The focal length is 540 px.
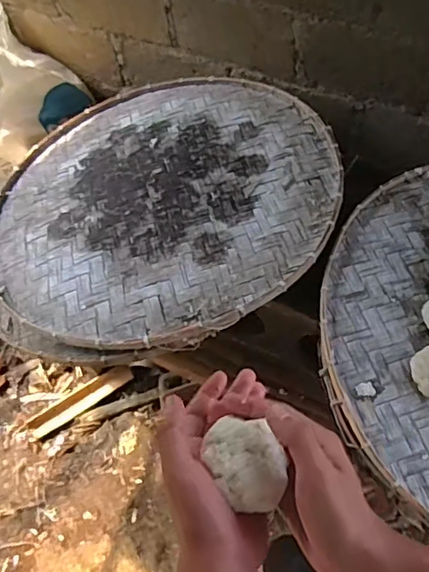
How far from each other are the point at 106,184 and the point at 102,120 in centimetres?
25.3

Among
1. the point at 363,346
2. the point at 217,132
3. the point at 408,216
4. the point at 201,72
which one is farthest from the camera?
the point at 201,72

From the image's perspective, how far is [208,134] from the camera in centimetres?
112.4

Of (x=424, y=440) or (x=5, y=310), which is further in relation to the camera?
(x=5, y=310)

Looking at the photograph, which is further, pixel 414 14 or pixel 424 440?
pixel 414 14

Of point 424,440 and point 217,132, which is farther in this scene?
point 217,132

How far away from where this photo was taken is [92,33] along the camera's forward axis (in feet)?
4.548

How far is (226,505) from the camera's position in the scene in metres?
0.398

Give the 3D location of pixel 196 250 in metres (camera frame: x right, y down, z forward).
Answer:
(-0.029, -0.063, 0.952)

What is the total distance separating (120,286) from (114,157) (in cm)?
34.3

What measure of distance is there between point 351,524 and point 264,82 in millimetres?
1078

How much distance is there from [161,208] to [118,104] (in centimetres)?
42.1

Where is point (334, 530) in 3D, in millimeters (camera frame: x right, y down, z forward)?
(82, 166, 370)

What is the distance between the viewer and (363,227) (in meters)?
0.956

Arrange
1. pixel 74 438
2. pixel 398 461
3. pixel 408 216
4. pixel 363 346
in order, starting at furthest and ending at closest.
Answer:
pixel 74 438 > pixel 408 216 > pixel 363 346 > pixel 398 461

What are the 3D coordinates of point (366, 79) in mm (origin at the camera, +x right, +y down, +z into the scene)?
(336, -457, 1157)

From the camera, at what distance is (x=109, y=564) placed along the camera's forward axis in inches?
51.97

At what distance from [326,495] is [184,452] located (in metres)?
0.107

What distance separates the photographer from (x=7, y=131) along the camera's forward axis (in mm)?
1368

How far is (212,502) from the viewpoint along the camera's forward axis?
393 mm

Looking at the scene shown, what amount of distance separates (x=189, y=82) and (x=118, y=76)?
0.273m

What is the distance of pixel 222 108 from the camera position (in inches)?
46.73

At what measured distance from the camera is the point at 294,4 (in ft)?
3.511
